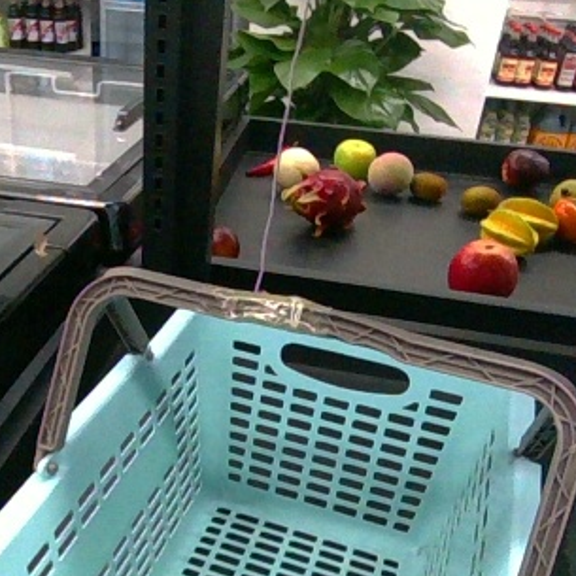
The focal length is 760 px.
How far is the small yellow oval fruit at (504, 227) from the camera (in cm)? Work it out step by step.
True size ≈ 9.3 cm
Opposite edges: (485, 218), (536, 243)
Size in pixels = sqrt((536 - 485)^2 + (243 - 218)^2) = 57 px
Distance = focal length * true size / size in pixels = 760 * 9.3 / 57 = 124.0 cm
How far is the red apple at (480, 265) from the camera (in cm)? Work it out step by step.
True size ≈ 9.3 cm
Opposite edges: (451, 262), (518, 271)
Size in pixels = sqrt((518 - 451)^2 + (271 - 262)^2) = 68 px
Distance = focal length * true size / size in pixels = 760 * 9.3 / 68 = 103.9 cm
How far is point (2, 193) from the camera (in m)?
0.929
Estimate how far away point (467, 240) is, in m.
1.292
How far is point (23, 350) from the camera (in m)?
0.726
